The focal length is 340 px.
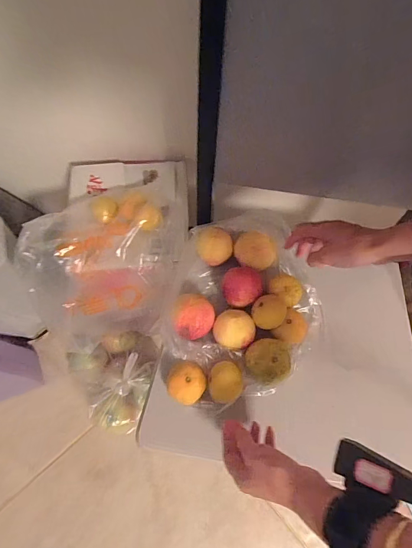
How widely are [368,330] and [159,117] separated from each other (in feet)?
2.331

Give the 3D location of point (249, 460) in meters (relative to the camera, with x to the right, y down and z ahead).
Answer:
(0.047, 0.202, 0.368)

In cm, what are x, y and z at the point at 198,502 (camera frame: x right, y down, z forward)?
(-1.8, 55.6, 82.7)

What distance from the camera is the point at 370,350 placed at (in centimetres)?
55.1

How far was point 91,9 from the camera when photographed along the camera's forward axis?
2.021ft

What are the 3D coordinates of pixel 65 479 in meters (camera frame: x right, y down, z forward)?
(-0.350, 0.511, 0.847)

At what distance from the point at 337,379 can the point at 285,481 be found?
0.258 m

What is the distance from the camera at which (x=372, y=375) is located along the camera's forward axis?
1.774ft

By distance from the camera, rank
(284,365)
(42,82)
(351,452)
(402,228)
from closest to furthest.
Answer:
(351,452) < (402,228) < (284,365) < (42,82)

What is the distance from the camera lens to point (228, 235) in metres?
0.567

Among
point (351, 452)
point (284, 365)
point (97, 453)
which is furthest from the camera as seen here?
point (97, 453)

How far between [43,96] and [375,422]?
37.19 inches

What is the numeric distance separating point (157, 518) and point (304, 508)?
652 millimetres

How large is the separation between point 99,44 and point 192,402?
0.710 metres

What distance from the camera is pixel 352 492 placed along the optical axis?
310mm

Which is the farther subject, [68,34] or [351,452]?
[68,34]

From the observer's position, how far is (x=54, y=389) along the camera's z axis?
89.2 cm

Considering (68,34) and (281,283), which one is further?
(68,34)

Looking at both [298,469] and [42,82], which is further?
[42,82]

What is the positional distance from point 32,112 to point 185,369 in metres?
0.734

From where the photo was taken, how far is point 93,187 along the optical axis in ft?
2.373

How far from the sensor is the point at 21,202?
91.1 cm

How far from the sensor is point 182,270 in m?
0.637
